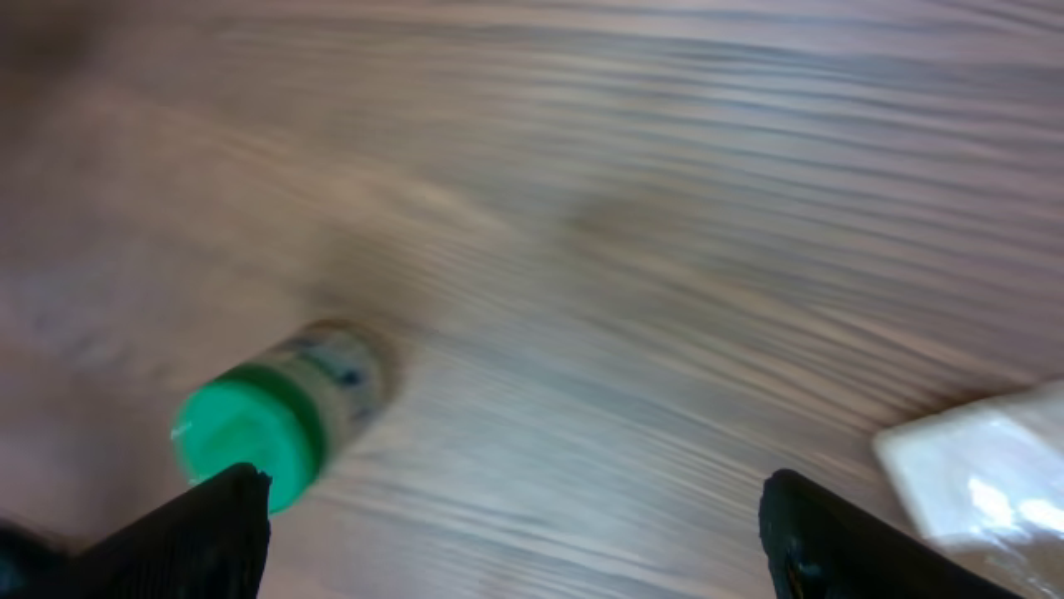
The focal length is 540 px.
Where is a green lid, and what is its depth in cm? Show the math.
Pixel: (238, 426)
Endpoints: (180, 416), (317, 469)
Apparent size = √((317 - 180)² + (469 - 416)²) = 147 px
Real size ≈ 6.3 cm
Distance from the camera = focal length × real size / apparent size = 540 × 6.3 / 147 = 23.1 cm
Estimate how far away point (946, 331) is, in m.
0.229
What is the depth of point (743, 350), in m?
0.253
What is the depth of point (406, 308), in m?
0.291
